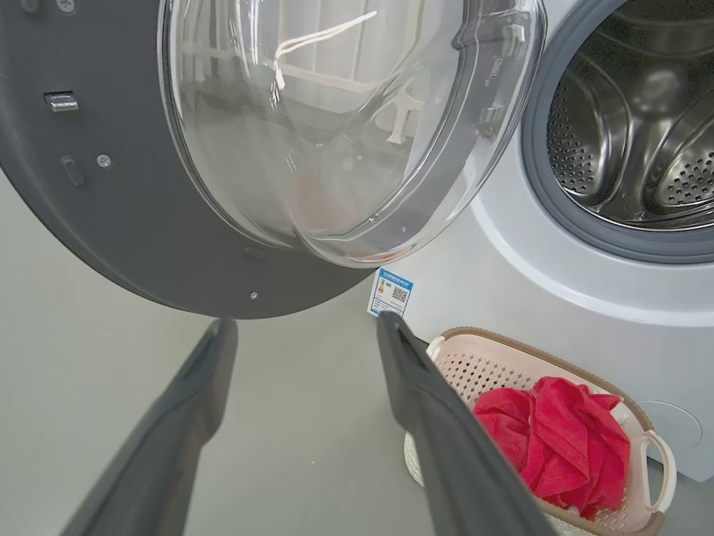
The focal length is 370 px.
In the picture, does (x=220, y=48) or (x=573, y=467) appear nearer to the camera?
(x=220, y=48)

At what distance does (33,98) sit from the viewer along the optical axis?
13.7cm

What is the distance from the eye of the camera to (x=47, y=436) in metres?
0.422

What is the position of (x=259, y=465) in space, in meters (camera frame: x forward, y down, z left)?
(0.463, 0.256, 0.126)

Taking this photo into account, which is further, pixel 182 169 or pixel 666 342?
pixel 666 342

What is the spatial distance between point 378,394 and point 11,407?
0.520m

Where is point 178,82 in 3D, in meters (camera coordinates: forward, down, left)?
(0.170, -0.093, 0.089)

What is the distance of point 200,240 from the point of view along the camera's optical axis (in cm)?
24.1

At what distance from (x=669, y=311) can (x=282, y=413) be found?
515mm

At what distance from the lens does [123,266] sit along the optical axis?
0.209 m

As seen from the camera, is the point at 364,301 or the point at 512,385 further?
the point at 364,301

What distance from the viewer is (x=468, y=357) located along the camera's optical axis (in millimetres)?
574

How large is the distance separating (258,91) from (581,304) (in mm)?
486

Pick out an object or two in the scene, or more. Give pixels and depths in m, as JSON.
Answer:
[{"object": "clothes", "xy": [556, 439], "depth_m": 0.434}, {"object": "basket", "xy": [482, 357], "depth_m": 0.568}, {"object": "door", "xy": [140, 186], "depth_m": 0.190}]

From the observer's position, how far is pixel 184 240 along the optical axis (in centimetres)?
23.1

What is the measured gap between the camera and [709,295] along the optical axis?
44.4cm

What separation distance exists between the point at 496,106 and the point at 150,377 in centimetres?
56.6

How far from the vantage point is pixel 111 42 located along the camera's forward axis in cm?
14.6
